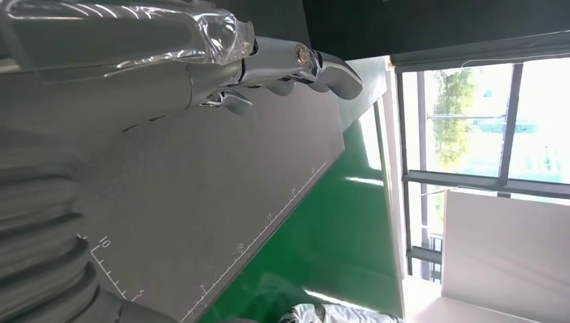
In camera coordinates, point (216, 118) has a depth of twenty-five centimetres.
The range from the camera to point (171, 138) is twenty-two centimetres.
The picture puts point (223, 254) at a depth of twenty-seven centimetres.
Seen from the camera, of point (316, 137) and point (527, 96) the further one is point (527, 96).
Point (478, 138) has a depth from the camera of two hundred ninety-six centimetres.
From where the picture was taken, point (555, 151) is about two hundred sixty centimetres away.
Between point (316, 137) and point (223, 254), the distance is twenty-two centimetres.
